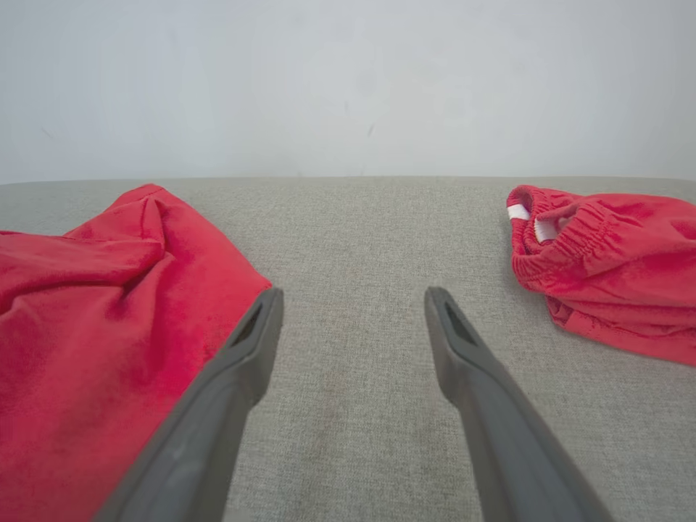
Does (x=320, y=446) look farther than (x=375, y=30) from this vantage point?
No

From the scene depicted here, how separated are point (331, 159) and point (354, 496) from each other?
47.1 cm

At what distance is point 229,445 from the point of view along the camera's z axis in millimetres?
70

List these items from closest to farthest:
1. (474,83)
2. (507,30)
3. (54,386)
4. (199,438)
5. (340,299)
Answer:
(199,438)
(54,386)
(340,299)
(507,30)
(474,83)

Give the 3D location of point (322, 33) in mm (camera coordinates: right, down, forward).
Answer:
(-32, -286, 443)

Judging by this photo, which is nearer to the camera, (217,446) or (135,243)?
(217,446)

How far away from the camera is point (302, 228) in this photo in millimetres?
302

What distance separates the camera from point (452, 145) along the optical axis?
499 mm

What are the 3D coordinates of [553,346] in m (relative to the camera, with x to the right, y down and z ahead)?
(0.114, 0.047, 0.192)

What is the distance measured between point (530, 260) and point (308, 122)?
16.40 inches

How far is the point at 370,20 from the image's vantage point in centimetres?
42.4

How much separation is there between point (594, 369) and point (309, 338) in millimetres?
155

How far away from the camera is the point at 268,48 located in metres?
0.464

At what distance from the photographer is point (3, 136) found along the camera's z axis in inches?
24.65

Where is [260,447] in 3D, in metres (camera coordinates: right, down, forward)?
(-0.041, 0.087, 0.167)

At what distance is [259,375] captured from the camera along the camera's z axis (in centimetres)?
8.5

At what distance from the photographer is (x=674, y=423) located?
15.6 cm

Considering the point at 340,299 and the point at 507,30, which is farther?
the point at 507,30

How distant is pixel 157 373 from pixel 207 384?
140mm

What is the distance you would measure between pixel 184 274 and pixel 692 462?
0.951ft

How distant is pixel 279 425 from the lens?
17.3cm

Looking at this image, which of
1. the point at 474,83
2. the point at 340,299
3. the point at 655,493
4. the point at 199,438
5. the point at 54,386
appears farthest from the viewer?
the point at 474,83

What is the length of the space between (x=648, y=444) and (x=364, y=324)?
14.9 centimetres
